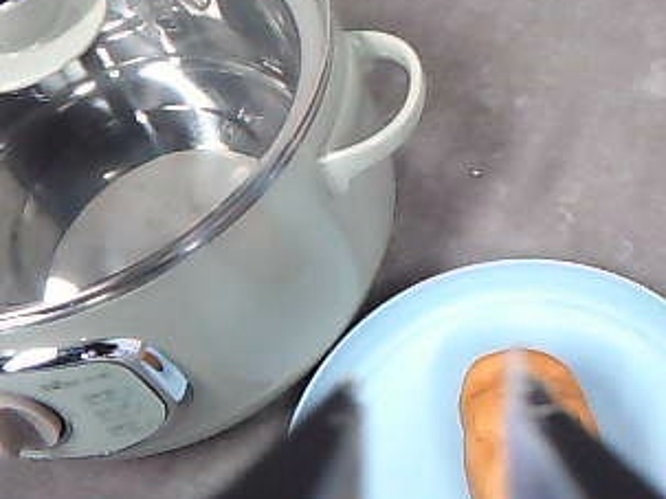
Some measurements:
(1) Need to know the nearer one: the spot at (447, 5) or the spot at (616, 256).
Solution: spot at (616, 256)
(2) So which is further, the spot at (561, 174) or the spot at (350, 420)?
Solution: spot at (561, 174)
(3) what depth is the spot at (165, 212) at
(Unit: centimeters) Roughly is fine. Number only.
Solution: 54
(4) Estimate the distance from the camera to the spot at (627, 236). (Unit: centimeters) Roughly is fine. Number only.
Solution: 48
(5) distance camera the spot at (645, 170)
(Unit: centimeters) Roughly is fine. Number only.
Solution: 50
